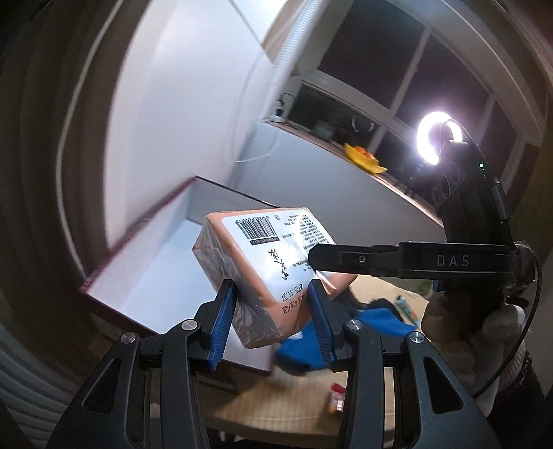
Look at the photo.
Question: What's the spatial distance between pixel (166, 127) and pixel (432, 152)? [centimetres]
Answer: 104.1

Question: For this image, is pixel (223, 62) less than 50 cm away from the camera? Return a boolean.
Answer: True

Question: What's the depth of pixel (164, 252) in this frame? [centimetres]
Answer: 32.7

